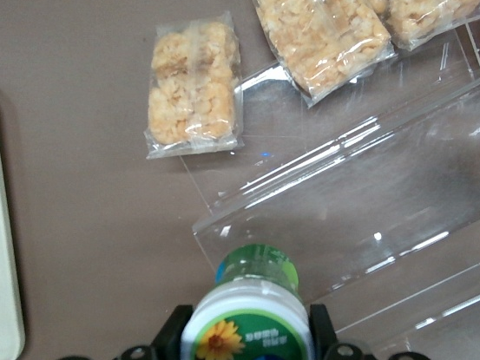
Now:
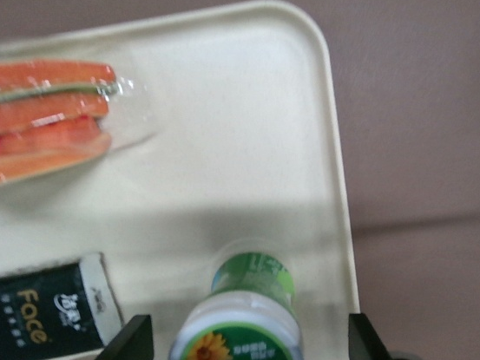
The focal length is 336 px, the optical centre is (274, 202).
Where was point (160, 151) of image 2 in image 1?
out of view
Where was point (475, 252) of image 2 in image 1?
[104, 253]
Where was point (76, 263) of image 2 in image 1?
out of view
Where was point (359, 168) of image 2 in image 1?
[25, 187]
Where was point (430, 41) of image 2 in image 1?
[70, 108]
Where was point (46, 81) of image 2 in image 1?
out of view
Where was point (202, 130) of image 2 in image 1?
out of view
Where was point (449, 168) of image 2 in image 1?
[84, 194]
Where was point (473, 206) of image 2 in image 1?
[102, 222]
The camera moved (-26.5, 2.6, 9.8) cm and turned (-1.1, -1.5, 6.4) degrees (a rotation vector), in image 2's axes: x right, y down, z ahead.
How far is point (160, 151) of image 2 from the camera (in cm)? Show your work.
Same point in image 1: out of view, so can't triangulate
Depth ≈ 19.9 cm
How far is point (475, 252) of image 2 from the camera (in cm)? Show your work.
Same point in image 1: (104, 253)
Lens distortion: small
Corrected for the turn = (104, 253) rotated by (1.1, 1.5, -6.4) degrees = (122, 264)
Disparity in x = 122 − 475 = -353 px
Pixels from centre = 122 − 274 = -152 px
Depth = (focal length × move right − pixels from centre × move ahead) ÷ disparity = (336 × (-26.5) − (-152) × 9.8) ÷ (-353) = (-8904 − (-1489.6)) ÷ (-353) = -7414.4 ÷ (-353) = 21.0 cm
